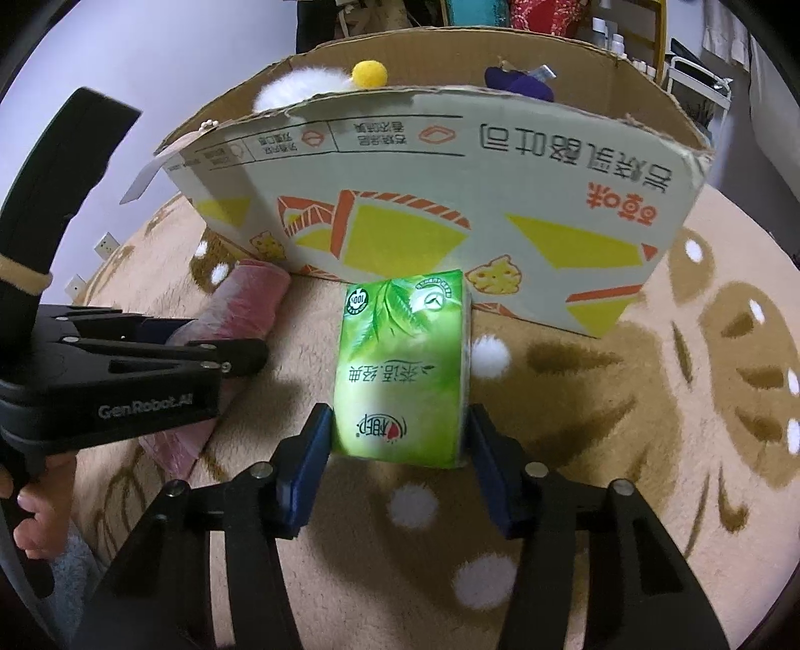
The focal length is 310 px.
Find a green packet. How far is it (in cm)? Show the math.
Pixel: (404, 344)
Opposite edges: (395, 462), (409, 277)
Span in pixels = √((409 - 395)² + (462 - 277)²) = 186 px
Physical span ≈ 6.9 cm
Depth = focal length × physical span / span in pixels = 310 × 6.9 / 186 = 11.5 cm
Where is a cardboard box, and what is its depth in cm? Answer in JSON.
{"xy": [556, 206], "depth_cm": 7.9}
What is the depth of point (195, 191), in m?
0.129
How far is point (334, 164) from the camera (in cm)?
9.4
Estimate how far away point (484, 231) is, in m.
0.102
